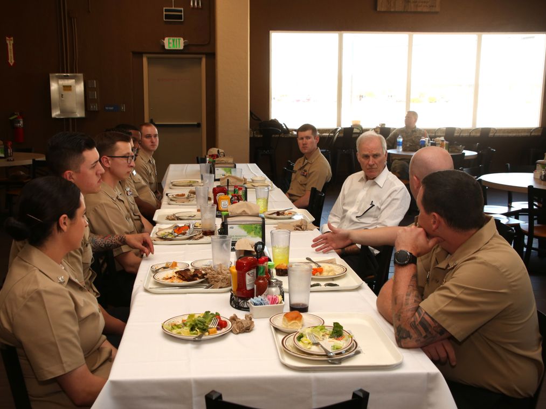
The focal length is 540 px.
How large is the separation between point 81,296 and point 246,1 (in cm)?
796

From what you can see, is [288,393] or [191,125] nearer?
[288,393]

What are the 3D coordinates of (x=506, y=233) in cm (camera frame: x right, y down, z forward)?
(114, 14, 263)

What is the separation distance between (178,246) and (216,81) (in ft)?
22.4

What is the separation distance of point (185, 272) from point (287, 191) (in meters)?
3.31

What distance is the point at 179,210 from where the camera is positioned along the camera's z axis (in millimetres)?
3769

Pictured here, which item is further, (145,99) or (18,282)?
(145,99)

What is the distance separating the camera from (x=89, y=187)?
101 inches

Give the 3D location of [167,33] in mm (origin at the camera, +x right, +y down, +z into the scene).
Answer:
(-1850, -3007, 9437)

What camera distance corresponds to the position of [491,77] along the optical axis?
1127cm

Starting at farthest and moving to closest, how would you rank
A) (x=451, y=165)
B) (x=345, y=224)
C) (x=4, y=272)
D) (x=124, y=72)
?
(x=124, y=72), (x=4, y=272), (x=345, y=224), (x=451, y=165)

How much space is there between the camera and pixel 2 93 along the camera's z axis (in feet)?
30.4

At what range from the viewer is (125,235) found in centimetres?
272

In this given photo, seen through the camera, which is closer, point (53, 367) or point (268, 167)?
point (53, 367)

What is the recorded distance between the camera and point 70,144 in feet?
8.17

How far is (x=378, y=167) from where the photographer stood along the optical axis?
11.3 feet

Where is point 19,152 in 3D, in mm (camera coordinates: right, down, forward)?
(-3831, -795, 8147)

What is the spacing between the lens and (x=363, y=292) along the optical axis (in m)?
2.09

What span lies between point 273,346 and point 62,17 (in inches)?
360

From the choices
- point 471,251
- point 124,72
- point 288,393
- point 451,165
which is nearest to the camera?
point 288,393

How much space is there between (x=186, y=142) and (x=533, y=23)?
7470 mm

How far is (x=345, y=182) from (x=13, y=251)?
2.45 m

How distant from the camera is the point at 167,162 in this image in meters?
9.98
